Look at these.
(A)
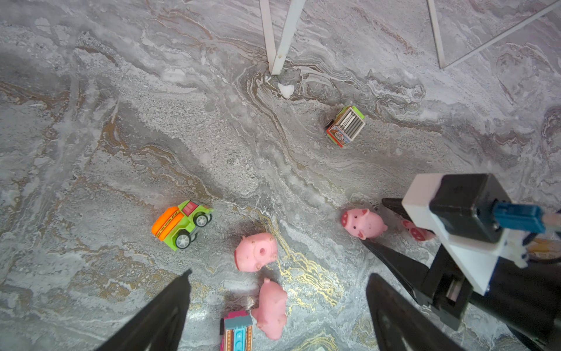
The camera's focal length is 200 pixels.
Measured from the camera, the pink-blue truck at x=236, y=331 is 17.6 cm away.
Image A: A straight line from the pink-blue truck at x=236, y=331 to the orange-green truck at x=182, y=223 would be 10.3 cm long.
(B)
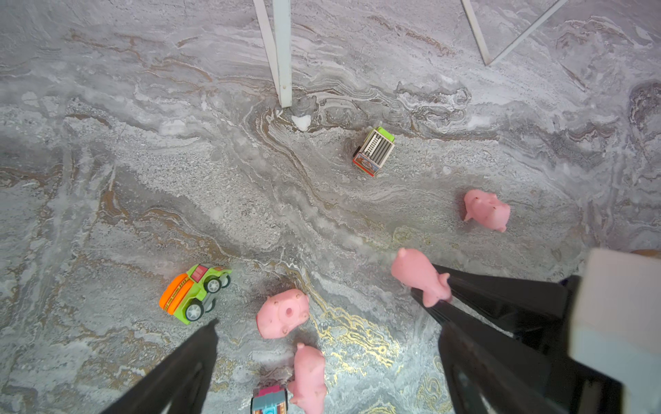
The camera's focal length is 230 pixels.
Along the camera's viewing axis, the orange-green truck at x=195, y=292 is 18.8 cm out.
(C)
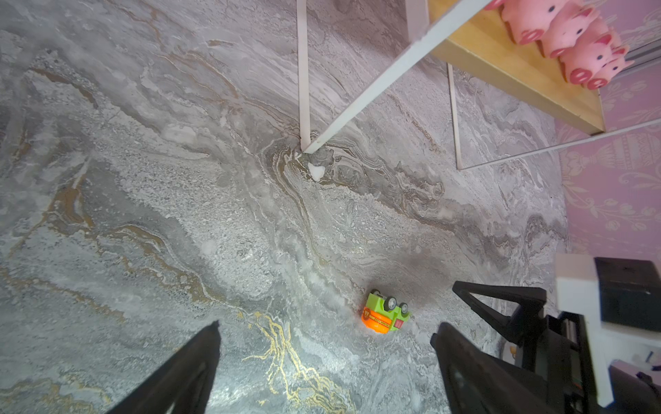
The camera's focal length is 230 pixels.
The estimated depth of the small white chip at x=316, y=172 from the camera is 25.8 cm.
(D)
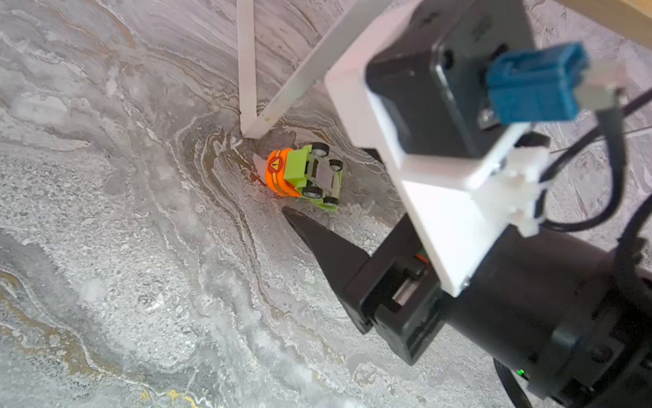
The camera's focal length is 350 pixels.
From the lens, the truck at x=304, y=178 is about 21.8 cm away.
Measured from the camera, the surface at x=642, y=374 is 12.1 cm away.
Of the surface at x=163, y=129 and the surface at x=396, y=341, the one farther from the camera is the surface at x=163, y=129.
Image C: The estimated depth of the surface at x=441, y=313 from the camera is 33.0 cm.
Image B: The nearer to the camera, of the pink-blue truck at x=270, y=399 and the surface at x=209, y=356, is the surface at x=209, y=356.
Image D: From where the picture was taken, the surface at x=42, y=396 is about 15.4 cm away.
